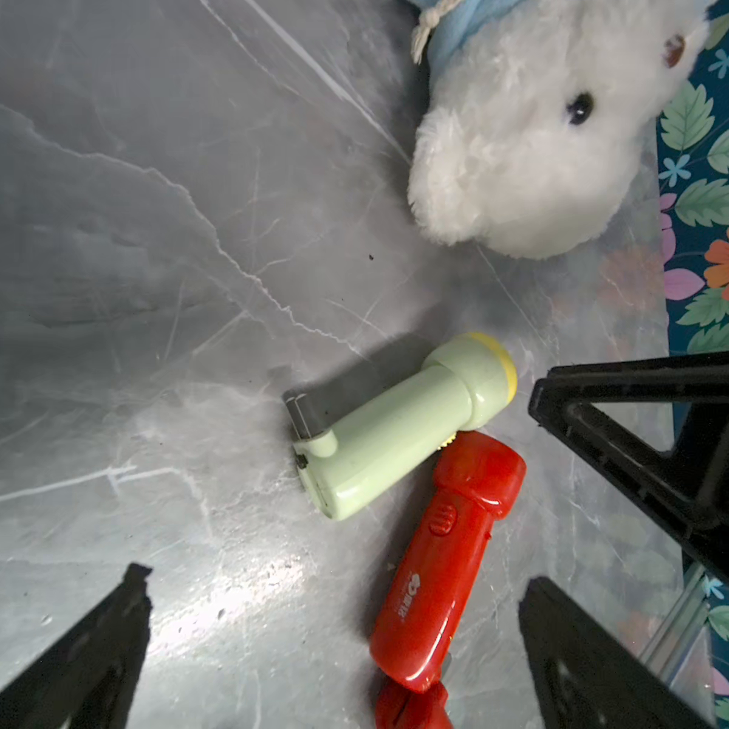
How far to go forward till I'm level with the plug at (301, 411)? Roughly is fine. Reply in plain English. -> The approach-axis offset between the TCP and the plug at (301, 411) is 9 cm.
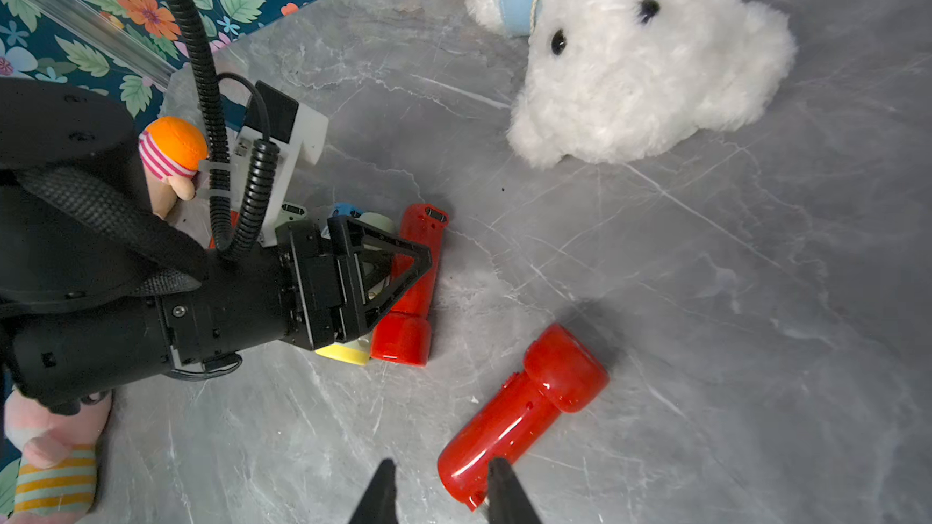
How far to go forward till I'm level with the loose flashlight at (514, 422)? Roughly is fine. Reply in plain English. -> The approach-axis offset between the TCP and the loose flashlight at (514, 422) is 10 cm.
